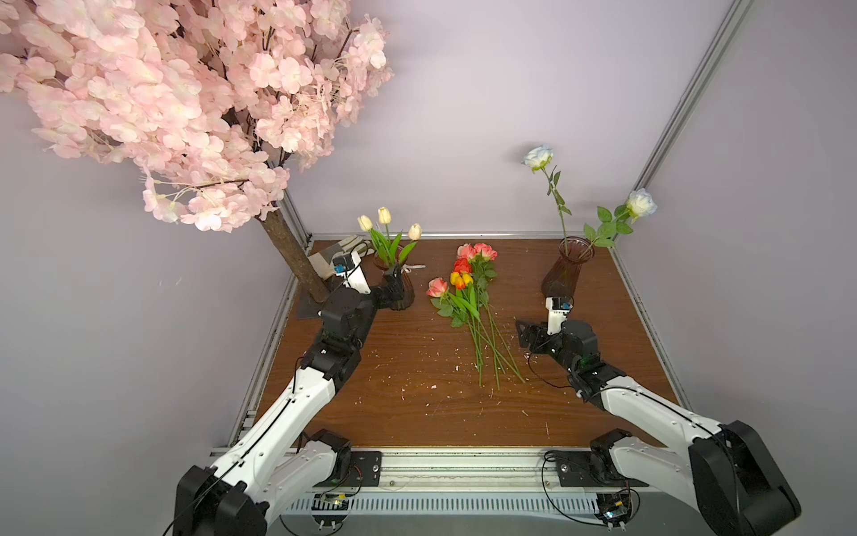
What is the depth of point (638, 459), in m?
0.577
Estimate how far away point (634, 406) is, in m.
0.543
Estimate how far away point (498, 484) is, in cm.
74.0
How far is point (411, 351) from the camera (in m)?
0.943
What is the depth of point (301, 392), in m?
0.506
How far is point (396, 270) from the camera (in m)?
0.726
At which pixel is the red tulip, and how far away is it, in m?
(463, 265), 1.078 m
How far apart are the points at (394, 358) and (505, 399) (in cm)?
32.6
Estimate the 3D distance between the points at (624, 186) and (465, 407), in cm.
89.3
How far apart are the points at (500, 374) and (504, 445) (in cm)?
17.4
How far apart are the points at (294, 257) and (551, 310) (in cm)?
68.5
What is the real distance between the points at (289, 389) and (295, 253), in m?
0.455
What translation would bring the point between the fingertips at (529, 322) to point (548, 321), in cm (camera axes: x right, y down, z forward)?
2.0, -1.9, -9.7
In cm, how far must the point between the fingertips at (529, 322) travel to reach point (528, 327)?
10.2
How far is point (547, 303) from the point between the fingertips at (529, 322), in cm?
10.2
